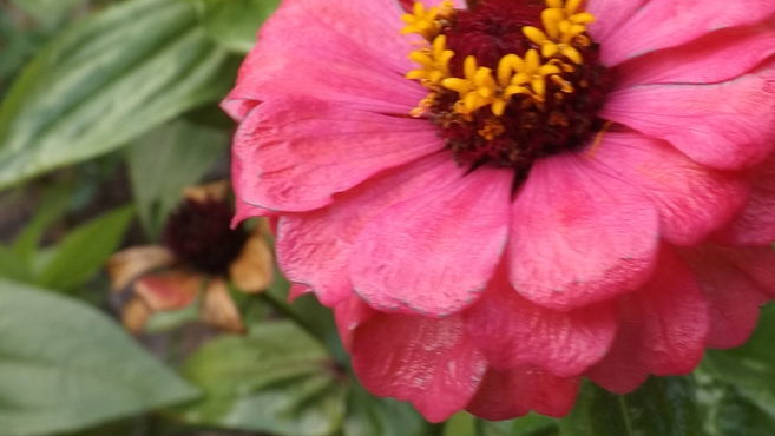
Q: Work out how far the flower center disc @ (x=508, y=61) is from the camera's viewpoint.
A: roughly 139 mm
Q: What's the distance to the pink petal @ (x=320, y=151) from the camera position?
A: roughly 135 mm
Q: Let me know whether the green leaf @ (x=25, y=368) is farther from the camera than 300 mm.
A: no
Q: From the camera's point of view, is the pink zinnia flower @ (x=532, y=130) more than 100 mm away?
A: yes
